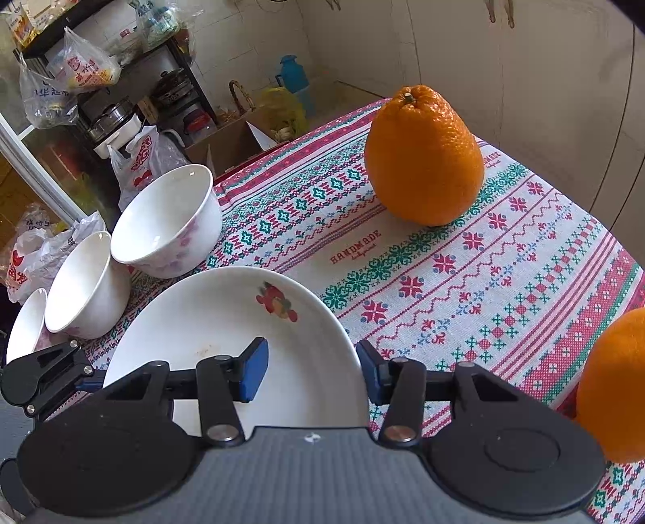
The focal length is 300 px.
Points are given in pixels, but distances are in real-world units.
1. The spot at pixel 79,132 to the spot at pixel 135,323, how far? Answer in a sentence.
The segment joining the spot at pixel 79,132 and the spot at pixel 135,323 has a length of 145.4 cm.
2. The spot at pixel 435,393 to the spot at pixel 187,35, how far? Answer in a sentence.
The segment joining the spot at pixel 435,393 and the spot at pixel 187,35 has a length of 136.3 cm.
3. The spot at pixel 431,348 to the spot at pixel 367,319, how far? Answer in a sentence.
The segment joining the spot at pixel 431,348 and the spot at pixel 367,319 has a length of 4.3 cm.
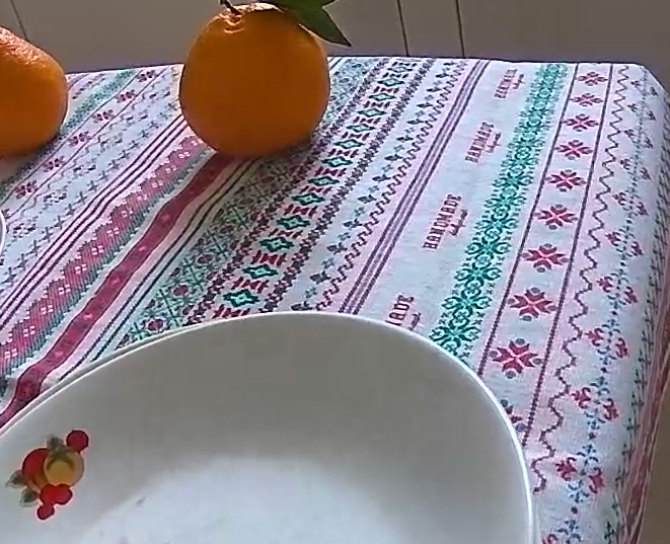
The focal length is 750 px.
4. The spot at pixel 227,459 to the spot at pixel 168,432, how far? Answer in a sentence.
The segment joining the spot at pixel 227,459 and the spot at pixel 168,432 has a length of 2.1 cm.
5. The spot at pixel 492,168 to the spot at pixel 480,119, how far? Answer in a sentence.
The segment joining the spot at pixel 492,168 and the spot at pixel 480,119 has a length of 5.0 cm.
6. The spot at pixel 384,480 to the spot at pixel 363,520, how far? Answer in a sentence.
The segment joining the spot at pixel 384,480 and the spot at pixel 363,520 has a length of 1.1 cm.
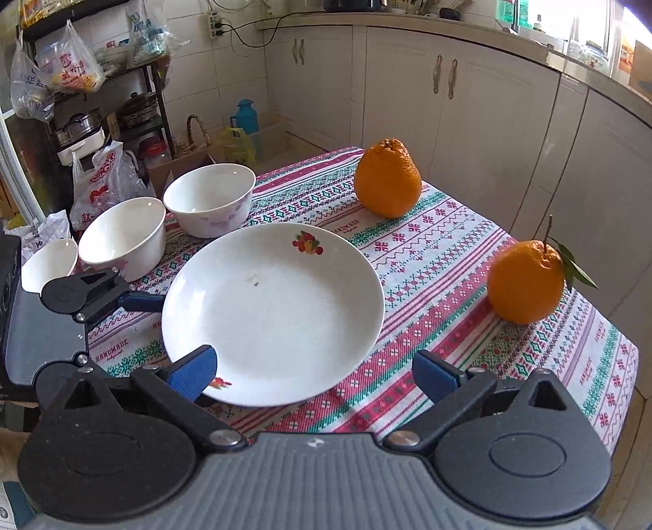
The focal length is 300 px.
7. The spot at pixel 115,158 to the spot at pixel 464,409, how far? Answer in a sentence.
The segment joining the spot at pixel 115,158 and the spot at pixel 464,409 has a length of 130.6 cm.
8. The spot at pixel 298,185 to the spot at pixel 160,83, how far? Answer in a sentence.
The segment joining the spot at pixel 298,185 and the spot at pixel 160,83 has a length of 115.6 cm.
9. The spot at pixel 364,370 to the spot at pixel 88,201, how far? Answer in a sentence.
The segment joining the spot at pixel 364,370 and the spot at pixel 88,201 has a length of 132.1 cm.
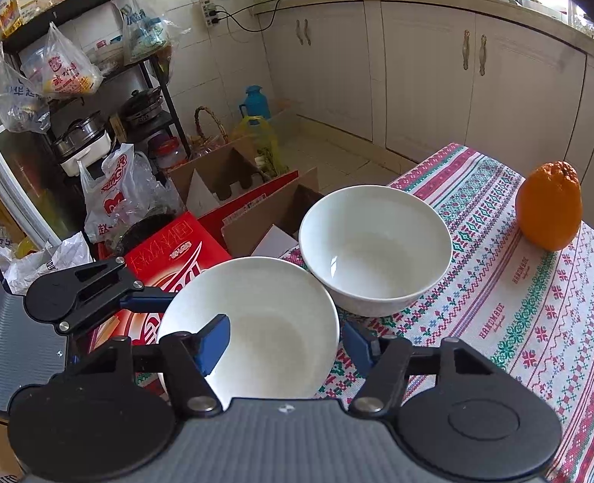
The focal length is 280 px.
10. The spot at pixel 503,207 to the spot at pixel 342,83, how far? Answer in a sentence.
The segment joining the spot at pixel 503,207 and the spot at pixel 342,83 has a length of 115.2 cm.
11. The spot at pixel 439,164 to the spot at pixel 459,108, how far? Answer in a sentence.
The segment joining the spot at pixel 439,164 and the spot at pixel 459,108 has a length of 71.8 cm.
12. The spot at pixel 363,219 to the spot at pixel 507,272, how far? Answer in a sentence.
The segment joining the spot at pixel 363,219 and the spot at pixel 507,272 has a length of 15.1 cm.
